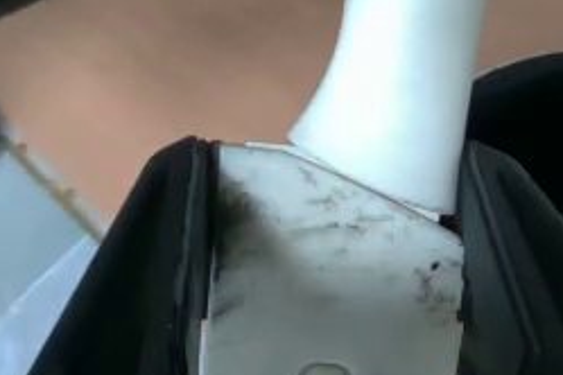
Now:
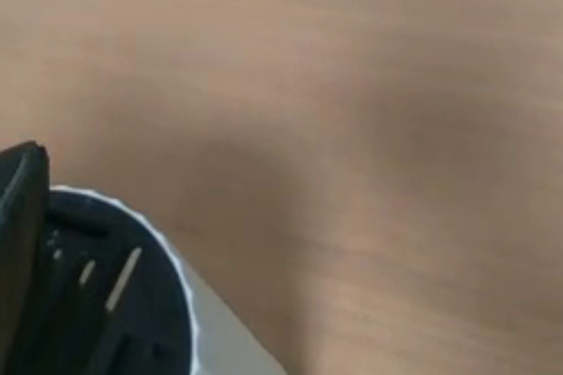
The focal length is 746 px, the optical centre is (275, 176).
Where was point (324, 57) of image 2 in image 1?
out of view
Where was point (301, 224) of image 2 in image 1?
out of view
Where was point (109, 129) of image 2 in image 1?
[527, 27]
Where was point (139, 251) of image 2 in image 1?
out of view
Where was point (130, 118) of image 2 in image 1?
[551, 21]
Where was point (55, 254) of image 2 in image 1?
out of view
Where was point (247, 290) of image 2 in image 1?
out of view
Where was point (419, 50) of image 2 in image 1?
out of view
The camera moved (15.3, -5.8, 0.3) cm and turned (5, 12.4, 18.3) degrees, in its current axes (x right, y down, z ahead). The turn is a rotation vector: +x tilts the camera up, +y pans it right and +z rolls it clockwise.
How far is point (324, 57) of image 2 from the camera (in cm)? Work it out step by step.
Match in image 1: out of view, so can't triangulate
Depth by eye ≈ 55.5 cm
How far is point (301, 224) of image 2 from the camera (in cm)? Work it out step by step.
Match in image 1: out of view, so can't triangulate
Depth by eye ≈ 48.4 cm
